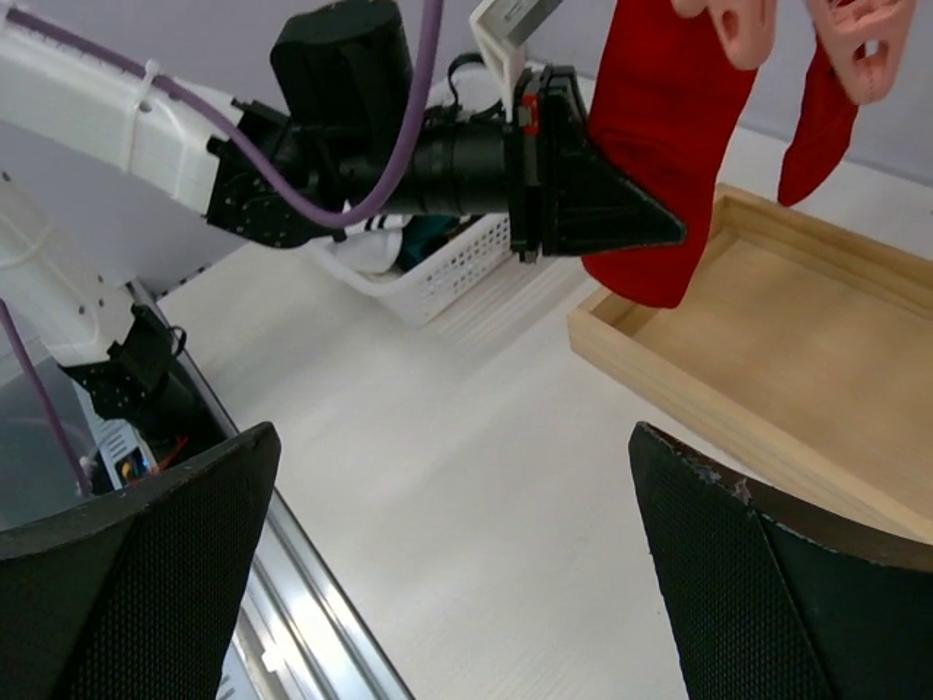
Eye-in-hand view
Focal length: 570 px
Horizontal alignment with the red sock seen at (664, 131) requires moving which way, left or right?
=> Right.
if the hand moves 90 millimeters straight ahead, does it still fall short of the red sock seen at (664, 131)
=> Yes.
